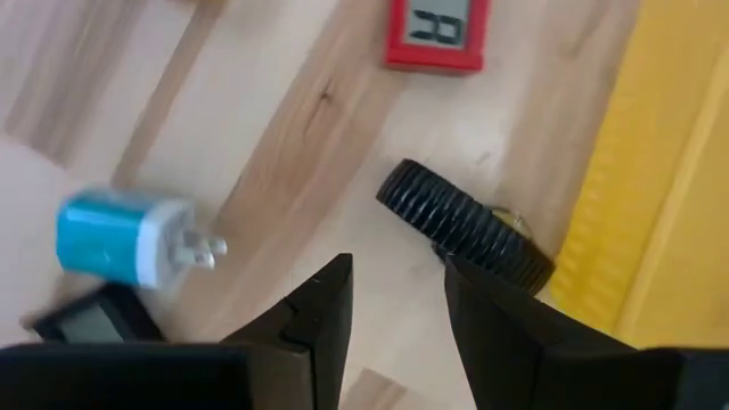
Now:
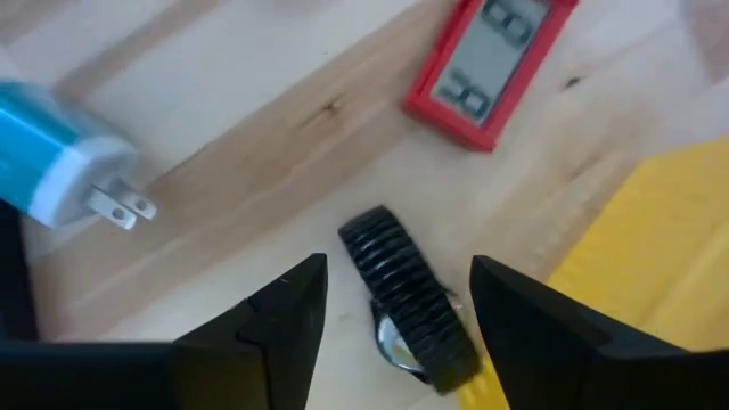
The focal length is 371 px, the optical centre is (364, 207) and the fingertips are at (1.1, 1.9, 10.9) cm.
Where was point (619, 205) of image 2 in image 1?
[634, 54]
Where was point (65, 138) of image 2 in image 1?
[136, 217]
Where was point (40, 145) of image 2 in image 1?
[121, 230]
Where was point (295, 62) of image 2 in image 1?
[281, 70]
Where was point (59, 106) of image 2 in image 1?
[121, 193]
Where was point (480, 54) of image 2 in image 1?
out of view
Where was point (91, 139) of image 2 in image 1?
[154, 210]
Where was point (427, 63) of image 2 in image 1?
[391, 15]
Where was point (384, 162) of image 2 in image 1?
[392, 120]
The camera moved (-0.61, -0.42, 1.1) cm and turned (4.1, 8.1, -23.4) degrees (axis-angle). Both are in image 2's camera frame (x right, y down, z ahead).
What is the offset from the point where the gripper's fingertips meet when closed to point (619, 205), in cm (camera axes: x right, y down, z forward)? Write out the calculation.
Match in image 1: (634, 54)
Lens distortion: small
Without the rotation = (634, 54) rotated by (-4.1, -8.1, 23.4) degrees = (587, 192)
Disparity in x = 587 - 619 = -32 px
Pixels from centre = 587 - 364 = 223 px
Depth = (focal length × move right - pixels from centre × move ahead) / disparity = (371 × (-0.61) - 223 × 1.1) / (-32) = (-226.31 - 245.3) / (-32) = -471.61 / (-32) = 14.7 cm
Right of the camera = (x - centre x) × depth / focal length = (619 - 364) × 14.7 / 371 = 10.1 cm
Down from the camera = (y - centre y) × depth / focal length = (205 - 207) × 14.7 / 371 = -0.1 cm
Offset = (right, down, depth) - fingertips = (10.1, -0.1, 14.7) - (1.1, 1.9, 10.9) = (9.0, -2.0, 3.8) cm
If I closed now, would that point be between the fingertips? no
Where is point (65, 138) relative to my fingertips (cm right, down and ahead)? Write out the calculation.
Match in image 1: (136, 217)
Lens distortion: small
Without the rotation = (136, 217) rotated by (-4.1, -8.1, 23.4) degrees = (70, 133)
Disparity in x = 70 - 65 = 5 px, too small to triangulate
Estimated depth ≈ 9.9 cm
Right of the camera = (x - centre x) × depth / focal length = (65 - 364) × 9.9 / 371 = -8.0 cm
Down from the camera = (y - centre y) × depth / focal length = (138 - 207) × 9.9 / 371 = -1.8 cm
Offset = (right, down, depth) - fingertips = (-8.0, -1.8, 9.9) - (1.1, 1.9, 10.9) = (-9.1, -3.7, -1.0) cm
If I closed now, would that point be between the fingertips? no
